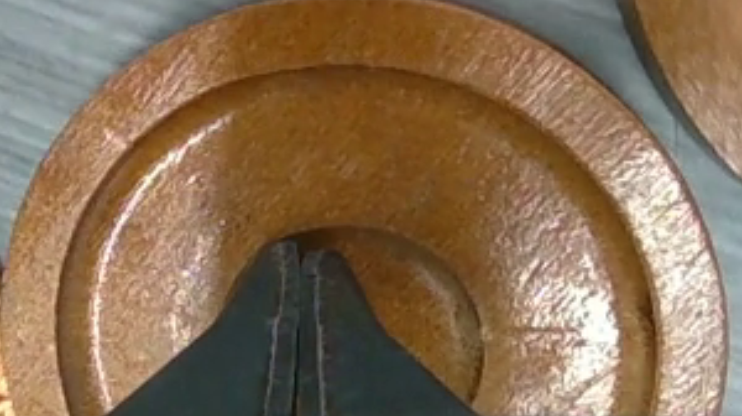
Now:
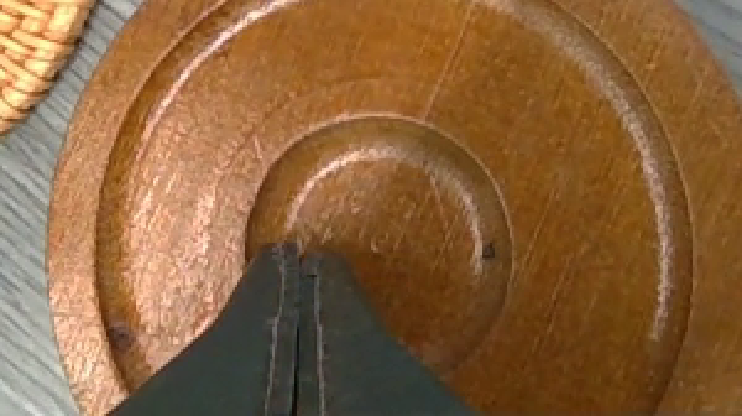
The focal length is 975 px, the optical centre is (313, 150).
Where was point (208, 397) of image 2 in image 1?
on the gripper
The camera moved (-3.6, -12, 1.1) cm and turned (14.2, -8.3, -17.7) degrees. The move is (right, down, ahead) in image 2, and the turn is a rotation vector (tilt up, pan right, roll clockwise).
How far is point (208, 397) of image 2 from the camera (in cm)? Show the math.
In image 1: it moves with the camera, so can't triangulate
Estimated depth ≈ 8.7 cm
